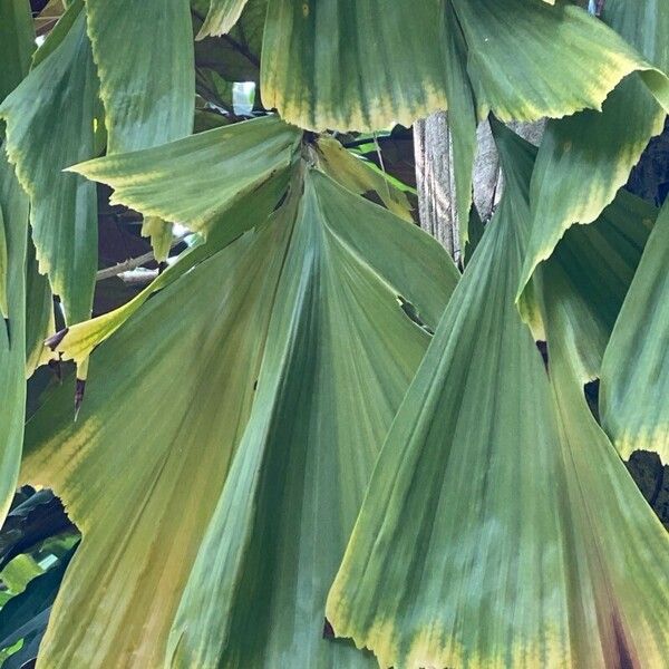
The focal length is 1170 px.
(1) Distance of the yellow-green leaf blade at column 203, row 161 from the lens?
Solution: Maybe 46.4 inches.
(2) Would a ruler show the yellow-green leaf blade at column 203, row 161 as wider than 1.9 inches? (yes/no)
Solution: Yes
